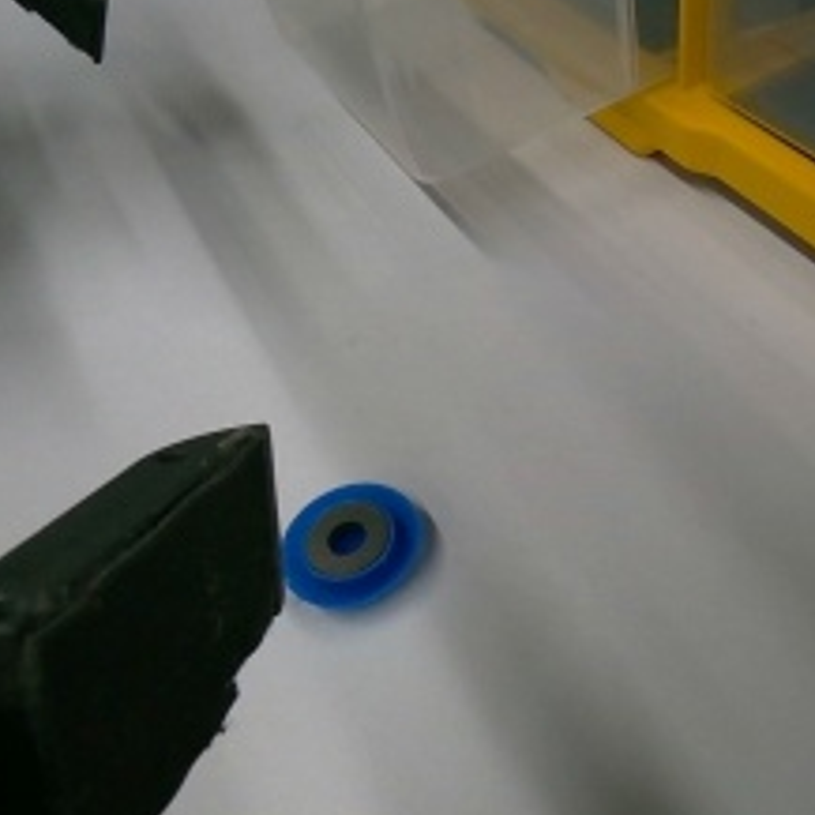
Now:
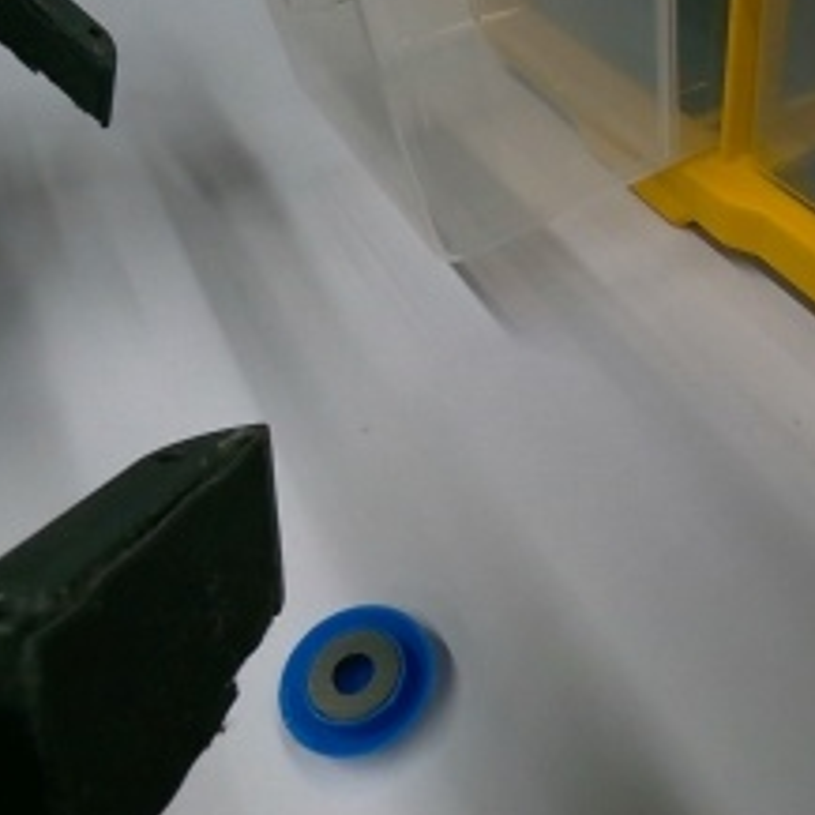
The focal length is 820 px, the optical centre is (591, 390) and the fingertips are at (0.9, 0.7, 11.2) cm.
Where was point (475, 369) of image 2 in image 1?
[452, 285]
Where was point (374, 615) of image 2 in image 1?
[367, 491]
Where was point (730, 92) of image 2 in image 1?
[685, 26]
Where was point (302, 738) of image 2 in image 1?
[301, 593]
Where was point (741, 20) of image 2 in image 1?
out of view
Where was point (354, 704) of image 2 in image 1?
[347, 564]
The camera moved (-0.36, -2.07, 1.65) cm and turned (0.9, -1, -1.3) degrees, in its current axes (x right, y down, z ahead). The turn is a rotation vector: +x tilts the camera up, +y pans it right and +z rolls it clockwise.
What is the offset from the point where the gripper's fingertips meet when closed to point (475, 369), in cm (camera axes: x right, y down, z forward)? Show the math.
Match in image 1: (452, 285)
Lens distortion: small
Corrected for the turn = (452, 285) rotated by (-0.9, 1, 1.3) degrees = (469, 295)
Disparity in y = 295 - 369 = -74 px
Pixels from centre = 295 - 390 = -95 px
Depth = (focal length * move down - pixels from centre * move ahead) / disparity = (820 * (-2.07) - (-95) * 1.65) / (-74) = (-1697.4 - (-156.75)) / (-74) = -1540.65 / (-74) = 20.8 cm
Right of the camera = (x - centre x) * depth / focal length = (475 - 591) * 20.8 / 820 = -2.9 cm
Down from the camera = (y - centre y) * depth / focal length = (369 - 390) * 20.8 / 820 = -0.5 cm
Offset = (right, down, depth) - fingertips = (-2.9, -0.5, 20.8) - (0.9, 0.7, 11.2) = (-3.8, -1.2, 9.6) cm
Would the fingertips close on that exact spot? no
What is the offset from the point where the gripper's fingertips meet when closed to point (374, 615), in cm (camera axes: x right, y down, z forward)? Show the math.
Match in image 1: (367, 491)
Lens distortion: small
Corrected for the turn = (367, 491) rotated by (-0.9, 1, 1.3) degrees = (380, 499)
Disparity in y = 499 - 615 = -116 px
Pixels from centre = 499 - 390 = 109 px
Depth = (focal length * move down - pixels from centre * move ahead) / disparity = (820 * (-2.07) - 109 * 1.65) / (-116) = (-1697.4 - 179.85) / (-116) = -1877.25 / (-116) = 16.2 cm
Right of the camera = (x - centre x) * depth / focal length = (374 - 591) * 16.2 / 820 = -4.3 cm
Down from the camera = (y - centre y) * depth / focal length = (615 - 390) * 16.2 / 820 = 4.4 cm
Offset = (right, down, depth) - fingertips = (-4.3, 4.4, 16.2) - (0.9, 0.7, 11.2) = (-5.2, 3.7, 5.0) cm
Would the fingertips close on that exact spot? no
